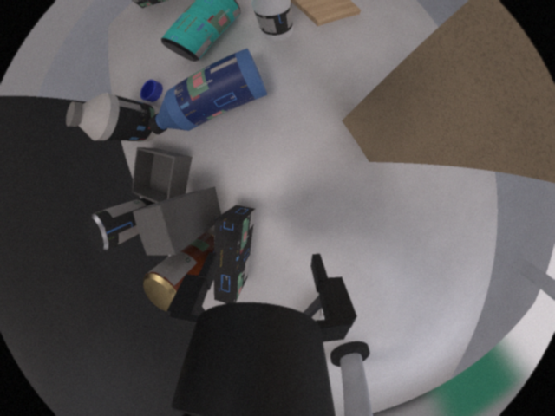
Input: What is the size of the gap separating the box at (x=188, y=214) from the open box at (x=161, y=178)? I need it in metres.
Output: approximately 0.010 meters
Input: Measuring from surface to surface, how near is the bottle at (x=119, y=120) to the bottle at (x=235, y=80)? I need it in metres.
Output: approximately 0.014 meters
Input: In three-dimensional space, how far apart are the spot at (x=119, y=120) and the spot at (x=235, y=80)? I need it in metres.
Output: approximately 0.162 meters
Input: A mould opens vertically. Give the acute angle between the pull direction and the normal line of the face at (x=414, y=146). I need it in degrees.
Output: approximately 90°
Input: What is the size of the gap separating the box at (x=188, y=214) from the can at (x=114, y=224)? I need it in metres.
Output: approximately 0.060 meters
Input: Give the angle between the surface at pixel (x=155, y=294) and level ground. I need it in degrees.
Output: approximately 0°
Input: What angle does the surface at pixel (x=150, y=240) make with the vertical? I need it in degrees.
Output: approximately 90°
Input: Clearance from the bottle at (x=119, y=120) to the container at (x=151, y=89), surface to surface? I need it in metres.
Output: approximately 0.006 meters
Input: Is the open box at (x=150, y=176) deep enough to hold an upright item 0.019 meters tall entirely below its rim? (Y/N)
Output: Y
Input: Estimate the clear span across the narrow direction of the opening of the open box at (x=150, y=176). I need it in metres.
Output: approximately 0.066 meters
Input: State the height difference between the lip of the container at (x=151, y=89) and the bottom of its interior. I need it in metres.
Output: approximately 0.015 meters
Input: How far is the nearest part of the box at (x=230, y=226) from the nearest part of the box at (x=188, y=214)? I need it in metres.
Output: approximately 0.019 meters
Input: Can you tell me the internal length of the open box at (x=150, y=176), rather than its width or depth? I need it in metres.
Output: approximately 0.076 meters
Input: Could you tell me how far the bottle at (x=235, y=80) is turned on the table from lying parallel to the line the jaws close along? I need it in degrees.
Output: approximately 19°
